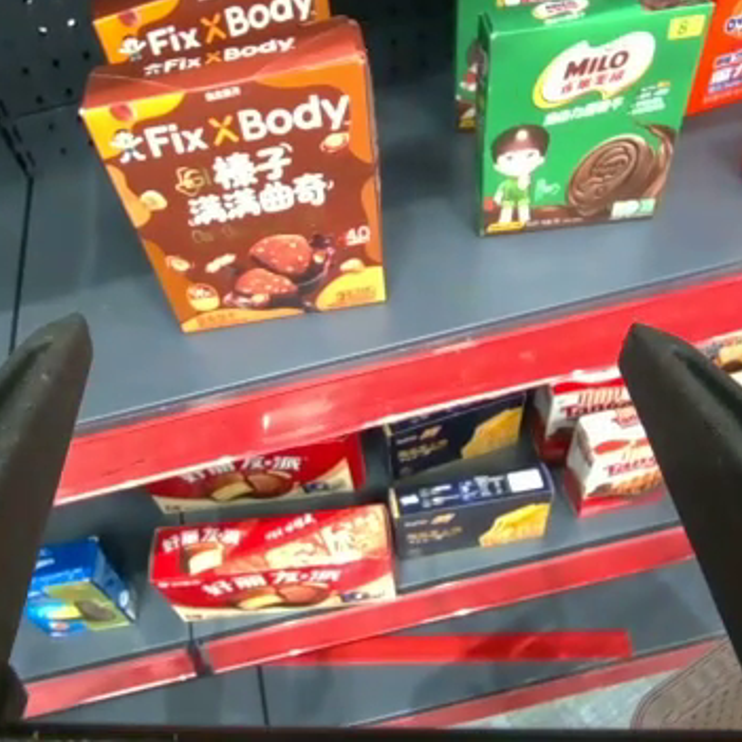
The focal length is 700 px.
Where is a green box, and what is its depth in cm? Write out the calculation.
Position in the image: (590, 56)
Edge pixels: (478, 107), (683, 107)
Size in the image = 683 - 478 = 205 px
Actual size: about 11.6 cm
Depth = focal length * actual size / size in the image = 700 * 11.6 / 205 = 39.6 cm
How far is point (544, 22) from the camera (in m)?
0.36
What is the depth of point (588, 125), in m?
0.40
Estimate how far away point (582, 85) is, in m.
0.38
